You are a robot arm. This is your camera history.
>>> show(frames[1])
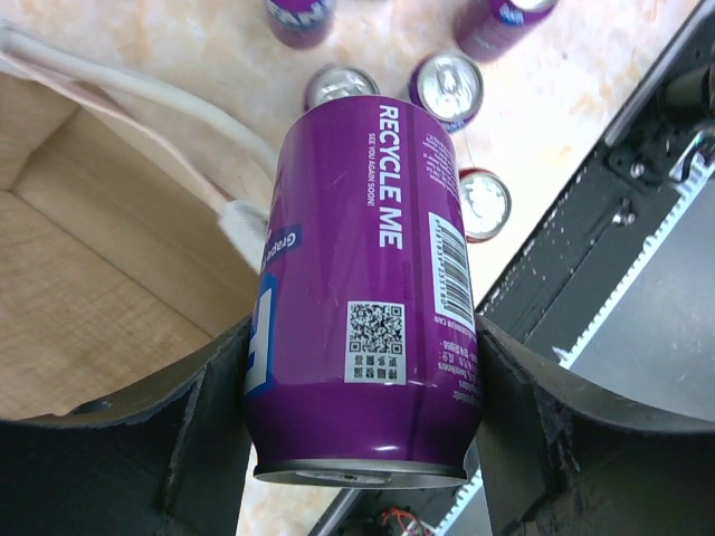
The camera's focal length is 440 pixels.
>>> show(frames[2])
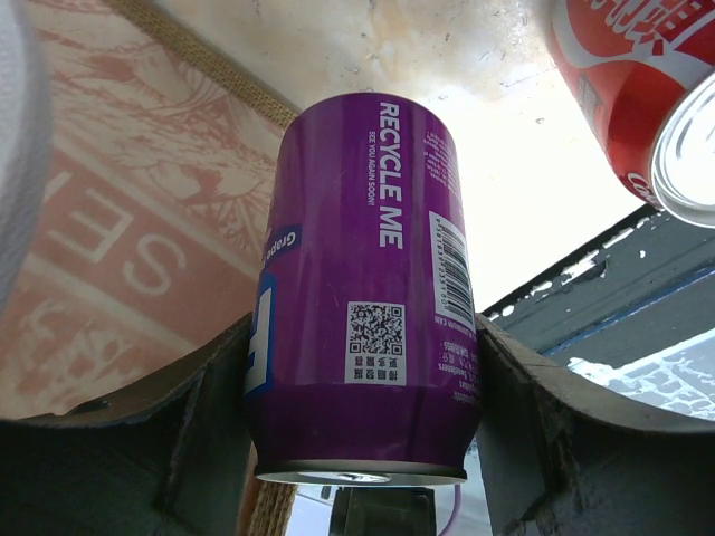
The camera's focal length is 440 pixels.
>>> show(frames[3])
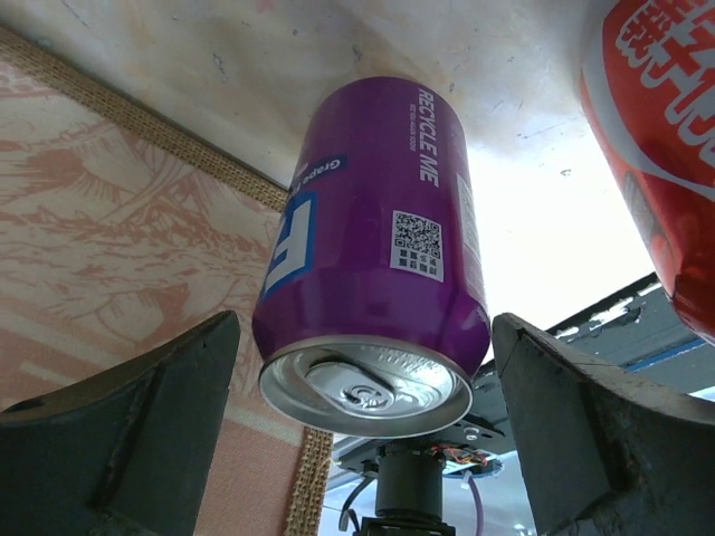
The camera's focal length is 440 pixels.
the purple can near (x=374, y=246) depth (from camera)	10.9cm
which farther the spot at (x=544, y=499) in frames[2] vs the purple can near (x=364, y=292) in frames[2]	the purple can near (x=364, y=292) in frames[2]
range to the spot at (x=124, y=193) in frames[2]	14.8cm
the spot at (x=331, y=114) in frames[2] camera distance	13.1cm
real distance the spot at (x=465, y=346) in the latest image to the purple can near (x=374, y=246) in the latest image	3.3cm
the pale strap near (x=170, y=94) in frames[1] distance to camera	43.6cm
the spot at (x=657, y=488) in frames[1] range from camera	5.3cm
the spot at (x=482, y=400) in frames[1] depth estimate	11.1cm
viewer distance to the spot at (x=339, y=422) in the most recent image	12.9cm
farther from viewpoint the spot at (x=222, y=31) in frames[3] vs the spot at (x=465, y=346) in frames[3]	the spot at (x=222, y=31) in frames[3]
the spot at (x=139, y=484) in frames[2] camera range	6.4cm
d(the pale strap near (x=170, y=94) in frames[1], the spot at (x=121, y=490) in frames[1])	45.8cm
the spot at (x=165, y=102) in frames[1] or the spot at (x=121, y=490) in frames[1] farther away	the spot at (x=165, y=102) in frames[1]
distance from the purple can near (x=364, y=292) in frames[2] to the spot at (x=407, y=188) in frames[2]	3.4cm
